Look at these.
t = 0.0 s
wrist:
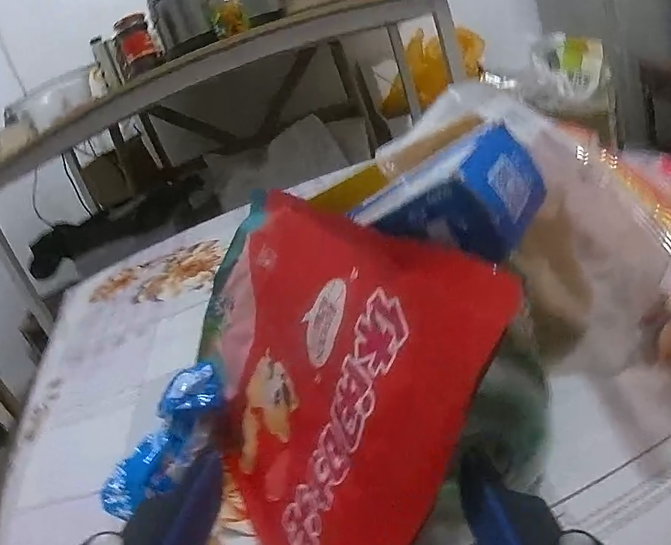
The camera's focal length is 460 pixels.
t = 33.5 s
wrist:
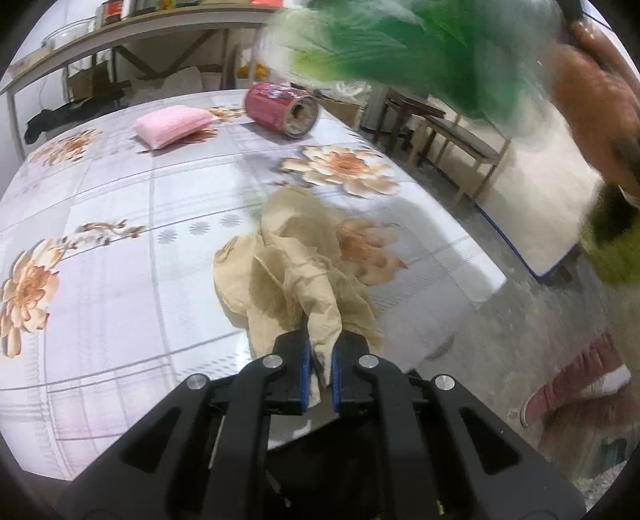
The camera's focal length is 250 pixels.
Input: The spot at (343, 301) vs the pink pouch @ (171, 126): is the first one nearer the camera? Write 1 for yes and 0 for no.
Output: 1
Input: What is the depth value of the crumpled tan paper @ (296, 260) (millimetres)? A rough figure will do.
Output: approximately 109 millimeters
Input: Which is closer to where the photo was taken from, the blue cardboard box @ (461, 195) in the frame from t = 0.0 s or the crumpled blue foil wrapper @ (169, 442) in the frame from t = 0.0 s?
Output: the blue cardboard box
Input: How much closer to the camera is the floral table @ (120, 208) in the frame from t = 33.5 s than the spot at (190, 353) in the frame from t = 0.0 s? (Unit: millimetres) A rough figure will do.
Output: 169 millimeters
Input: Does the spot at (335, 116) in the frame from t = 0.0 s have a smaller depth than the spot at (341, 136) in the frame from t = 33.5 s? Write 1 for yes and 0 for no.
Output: 0
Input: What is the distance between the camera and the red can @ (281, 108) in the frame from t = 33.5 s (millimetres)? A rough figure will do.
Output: approximately 248 millimeters
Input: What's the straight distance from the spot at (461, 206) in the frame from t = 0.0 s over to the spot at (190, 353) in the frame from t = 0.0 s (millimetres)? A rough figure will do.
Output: approximately 248 millimeters
